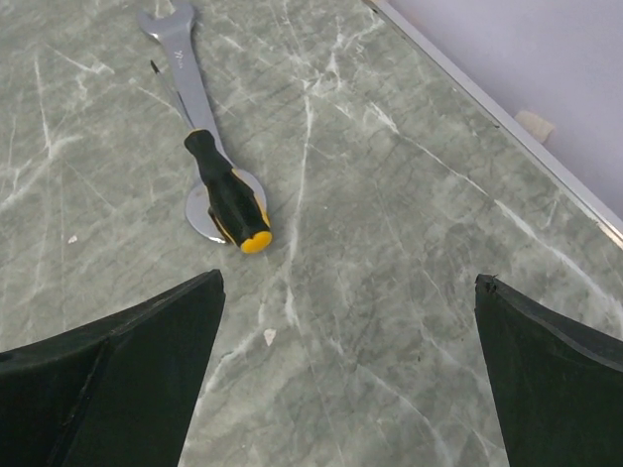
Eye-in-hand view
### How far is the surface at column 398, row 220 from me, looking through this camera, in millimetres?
256

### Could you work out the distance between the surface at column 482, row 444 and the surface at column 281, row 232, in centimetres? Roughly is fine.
16

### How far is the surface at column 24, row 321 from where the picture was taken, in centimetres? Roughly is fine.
25

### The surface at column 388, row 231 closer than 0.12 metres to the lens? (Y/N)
N

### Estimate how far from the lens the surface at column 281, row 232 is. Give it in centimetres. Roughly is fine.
26

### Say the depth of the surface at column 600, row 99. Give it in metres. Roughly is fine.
0.24

